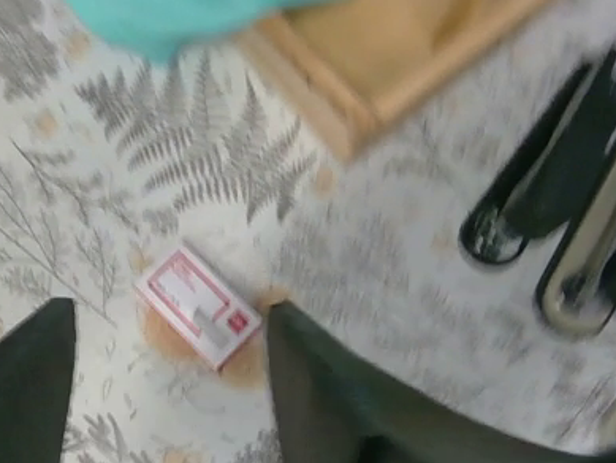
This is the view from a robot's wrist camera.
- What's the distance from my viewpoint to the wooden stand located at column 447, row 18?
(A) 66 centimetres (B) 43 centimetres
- (B)
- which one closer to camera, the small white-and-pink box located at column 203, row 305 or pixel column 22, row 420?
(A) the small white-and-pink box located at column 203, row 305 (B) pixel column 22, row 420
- (B)
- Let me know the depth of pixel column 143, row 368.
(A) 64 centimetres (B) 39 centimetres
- (B)
